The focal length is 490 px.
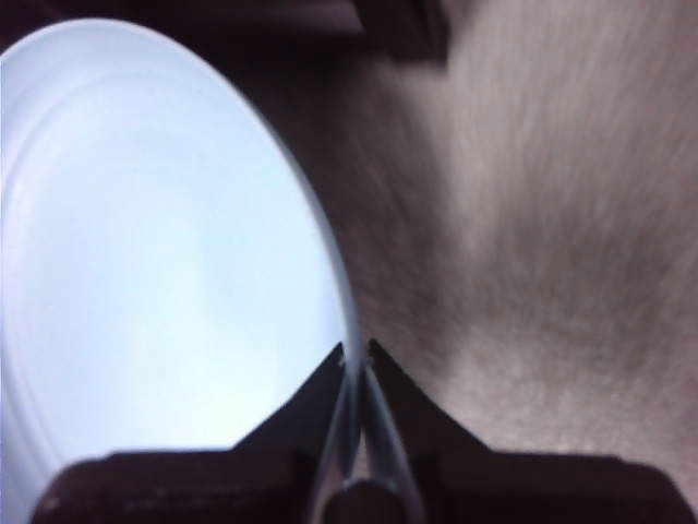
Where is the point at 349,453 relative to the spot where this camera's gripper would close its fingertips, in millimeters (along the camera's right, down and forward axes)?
(-2, 18, -21)

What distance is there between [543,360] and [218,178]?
0.118 metres

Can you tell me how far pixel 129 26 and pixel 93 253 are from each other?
8.5 centimetres

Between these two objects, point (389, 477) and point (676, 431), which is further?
point (676, 431)

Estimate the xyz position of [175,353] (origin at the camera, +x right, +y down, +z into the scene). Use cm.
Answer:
(-6.6, 3.3, 17.8)

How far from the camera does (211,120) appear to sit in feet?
0.507

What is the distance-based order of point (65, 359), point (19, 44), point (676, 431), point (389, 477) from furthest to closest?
point (65, 359), point (19, 44), point (676, 431), point (389, 477)

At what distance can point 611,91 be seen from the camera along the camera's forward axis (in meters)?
0.143

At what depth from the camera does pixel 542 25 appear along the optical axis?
5.88 inches

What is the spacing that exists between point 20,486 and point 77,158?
0.452ft

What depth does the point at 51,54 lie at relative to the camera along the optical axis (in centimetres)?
16.9

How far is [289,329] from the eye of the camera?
0.150m

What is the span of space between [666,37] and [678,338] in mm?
84

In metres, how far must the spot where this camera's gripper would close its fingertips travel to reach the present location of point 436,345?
0.043

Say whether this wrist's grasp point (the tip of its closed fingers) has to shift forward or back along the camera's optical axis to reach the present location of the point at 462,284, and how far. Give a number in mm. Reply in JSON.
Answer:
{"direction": "forward", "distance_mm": 29}

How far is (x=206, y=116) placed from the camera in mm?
155

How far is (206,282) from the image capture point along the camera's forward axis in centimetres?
16.8

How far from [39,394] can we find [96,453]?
4.0cm

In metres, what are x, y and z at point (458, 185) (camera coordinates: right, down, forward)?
(0.033, -0.025, 0.162)

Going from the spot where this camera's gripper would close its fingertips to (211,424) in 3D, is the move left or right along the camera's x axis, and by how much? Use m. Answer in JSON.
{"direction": "left", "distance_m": 0.050}

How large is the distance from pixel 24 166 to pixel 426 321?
170mm

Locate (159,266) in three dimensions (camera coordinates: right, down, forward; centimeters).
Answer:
(-7.1, 0.2, 17.8)

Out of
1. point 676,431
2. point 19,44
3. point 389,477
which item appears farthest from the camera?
point 19,44

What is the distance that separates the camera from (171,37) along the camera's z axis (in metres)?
0.186

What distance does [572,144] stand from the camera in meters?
0.148

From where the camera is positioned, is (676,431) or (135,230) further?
(135,230)

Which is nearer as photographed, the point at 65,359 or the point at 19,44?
the point at 19,44
